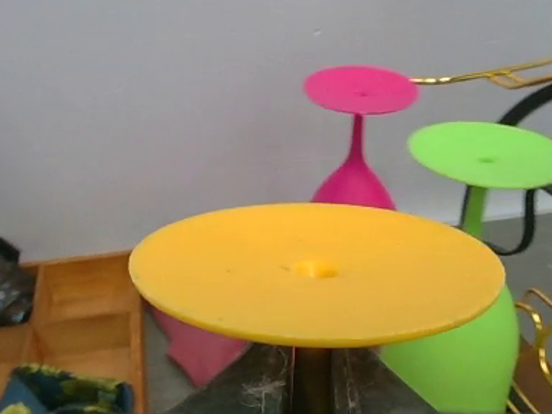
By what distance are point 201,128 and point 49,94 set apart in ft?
0.466

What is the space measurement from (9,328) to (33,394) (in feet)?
0.395

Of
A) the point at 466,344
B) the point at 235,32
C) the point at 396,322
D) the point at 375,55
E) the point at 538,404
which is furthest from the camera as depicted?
the point at 375,55

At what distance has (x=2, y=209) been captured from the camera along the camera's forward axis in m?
0.586

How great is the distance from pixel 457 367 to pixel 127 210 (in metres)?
0.423

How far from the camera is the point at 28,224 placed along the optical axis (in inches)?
23.66

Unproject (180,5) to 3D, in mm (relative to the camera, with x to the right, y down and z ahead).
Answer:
(-84, -178, 525)

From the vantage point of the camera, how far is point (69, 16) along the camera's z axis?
0.511 metres

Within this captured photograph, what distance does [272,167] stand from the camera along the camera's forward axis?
2.055 ft

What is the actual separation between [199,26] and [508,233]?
0.426m

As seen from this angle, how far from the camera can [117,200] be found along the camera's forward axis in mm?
607

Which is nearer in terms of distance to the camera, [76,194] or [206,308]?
[206,308]

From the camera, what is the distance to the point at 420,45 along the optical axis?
23.22 inches

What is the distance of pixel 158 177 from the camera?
60.4 cm

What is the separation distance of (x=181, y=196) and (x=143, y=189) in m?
0.041

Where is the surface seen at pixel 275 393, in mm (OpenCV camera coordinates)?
(0, 30, 88)

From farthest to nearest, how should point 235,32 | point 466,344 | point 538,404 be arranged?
point 235,32 → point 538,404 → point 466,344

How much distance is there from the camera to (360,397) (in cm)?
8.7

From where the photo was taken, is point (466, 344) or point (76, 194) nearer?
point (466, 344)

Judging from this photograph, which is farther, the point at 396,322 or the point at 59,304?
the point at 59,304

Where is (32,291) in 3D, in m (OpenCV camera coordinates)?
(-0.216, 0.075, 0.509)

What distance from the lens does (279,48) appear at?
562 mm

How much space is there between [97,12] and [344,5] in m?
0.225
